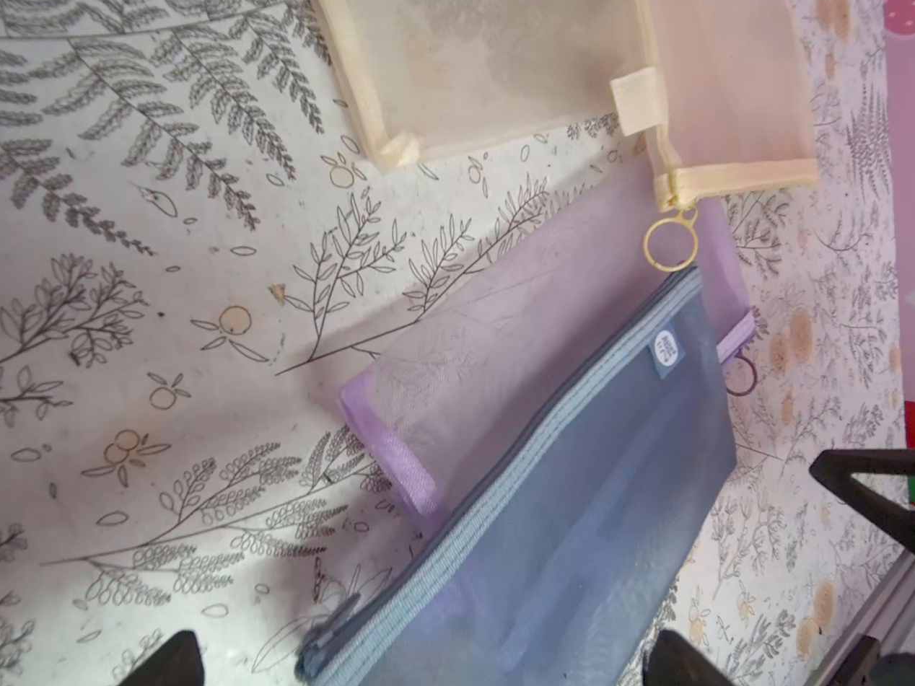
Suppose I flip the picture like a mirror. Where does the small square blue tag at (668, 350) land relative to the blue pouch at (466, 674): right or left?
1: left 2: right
1
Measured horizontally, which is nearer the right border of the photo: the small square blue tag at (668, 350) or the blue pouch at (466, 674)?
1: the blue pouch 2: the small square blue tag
2
